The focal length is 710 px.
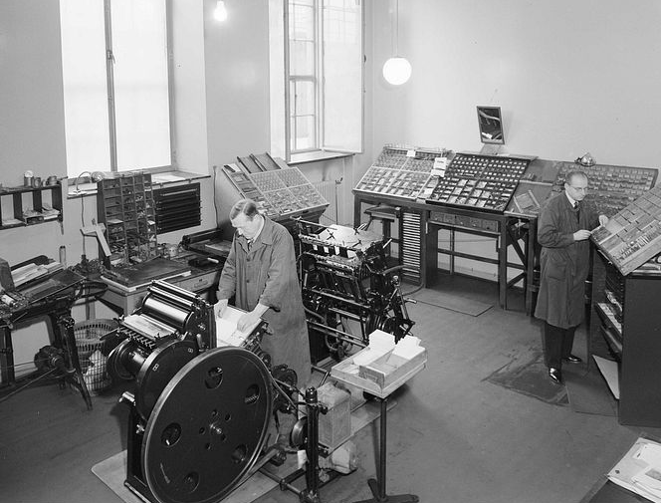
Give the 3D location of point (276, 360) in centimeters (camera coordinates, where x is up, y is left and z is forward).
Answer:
(-69, 34, 449)

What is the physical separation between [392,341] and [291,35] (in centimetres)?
482

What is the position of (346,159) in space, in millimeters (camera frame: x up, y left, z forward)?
(1063, -190, 8239)

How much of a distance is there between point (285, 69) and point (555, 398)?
170 inches

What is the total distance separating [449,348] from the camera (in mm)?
5862

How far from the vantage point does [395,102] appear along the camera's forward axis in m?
8.09

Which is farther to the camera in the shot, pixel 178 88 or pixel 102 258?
pixel 178 88

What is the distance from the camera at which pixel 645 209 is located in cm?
503

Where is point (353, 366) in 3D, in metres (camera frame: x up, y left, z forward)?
(-0.59, -0.12, 3.64)

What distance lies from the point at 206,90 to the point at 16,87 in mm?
1768

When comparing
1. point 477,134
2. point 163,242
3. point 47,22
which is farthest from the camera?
point 477,134

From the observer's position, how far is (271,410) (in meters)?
3.41

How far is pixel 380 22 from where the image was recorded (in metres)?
8.06

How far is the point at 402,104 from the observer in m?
8.02

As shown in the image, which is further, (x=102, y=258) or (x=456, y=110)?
(x=456, y=110)

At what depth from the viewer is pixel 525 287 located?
22.5ft

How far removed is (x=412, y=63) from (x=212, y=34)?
255cm

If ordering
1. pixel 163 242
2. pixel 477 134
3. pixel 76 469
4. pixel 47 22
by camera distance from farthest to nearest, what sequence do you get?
pixel 477 134 > pixel 163 242 > pixel 47 22 > pixel 76 469

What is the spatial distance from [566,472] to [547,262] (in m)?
1.57

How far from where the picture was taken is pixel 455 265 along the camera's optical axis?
7.82 meters

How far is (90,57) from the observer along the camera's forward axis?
5.84 metres

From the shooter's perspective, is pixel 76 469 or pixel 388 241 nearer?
pixel 76 469

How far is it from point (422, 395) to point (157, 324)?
7.31 feet
